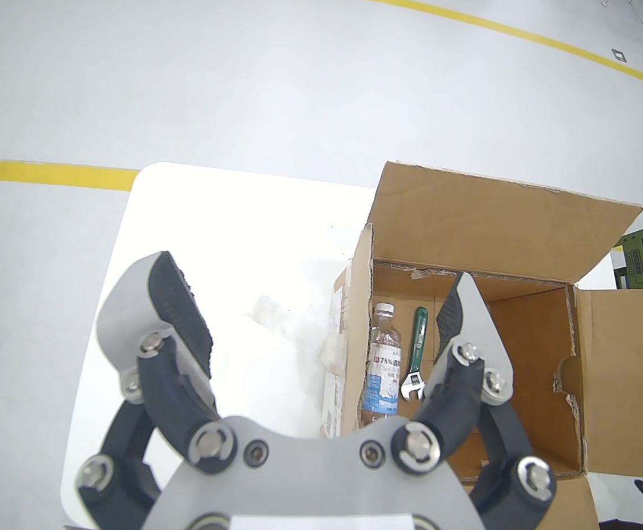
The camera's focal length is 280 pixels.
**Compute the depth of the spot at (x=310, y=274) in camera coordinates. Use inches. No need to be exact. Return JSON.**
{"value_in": 19}

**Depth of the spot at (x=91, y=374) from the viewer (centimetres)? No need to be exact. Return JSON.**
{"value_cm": 39}

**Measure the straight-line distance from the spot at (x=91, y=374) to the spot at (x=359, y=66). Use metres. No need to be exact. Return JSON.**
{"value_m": 1.68}

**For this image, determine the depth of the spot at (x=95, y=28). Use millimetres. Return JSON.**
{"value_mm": 1252}

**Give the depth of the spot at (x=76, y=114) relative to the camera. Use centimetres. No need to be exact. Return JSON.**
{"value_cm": 113}

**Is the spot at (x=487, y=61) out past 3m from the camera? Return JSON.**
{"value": false}

